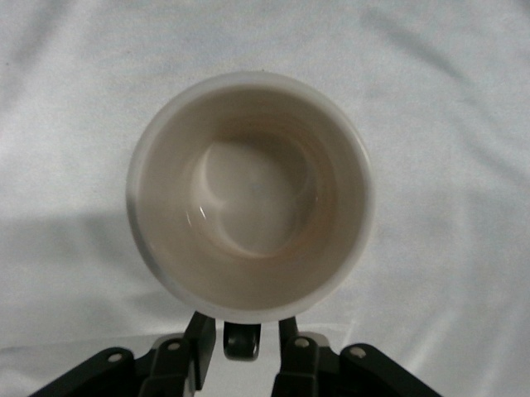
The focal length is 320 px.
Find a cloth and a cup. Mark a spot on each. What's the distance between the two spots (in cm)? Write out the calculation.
Cloth: at (67, 142), depth ~ 20.8 cm
Cup: at (251, 192), depth ~ 18.2 cm
Offset across the image ~ 12.6 cm
Depth offset = 20.8 - 18.2 = 2.6 cm
Distance = sqrt(offset across the image**2 + depth offset**2) = sqrt(12.6**2 + 2.6**2) = 12.9 cm
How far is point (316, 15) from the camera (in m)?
0.199
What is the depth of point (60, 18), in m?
0.203
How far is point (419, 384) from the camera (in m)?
0.093
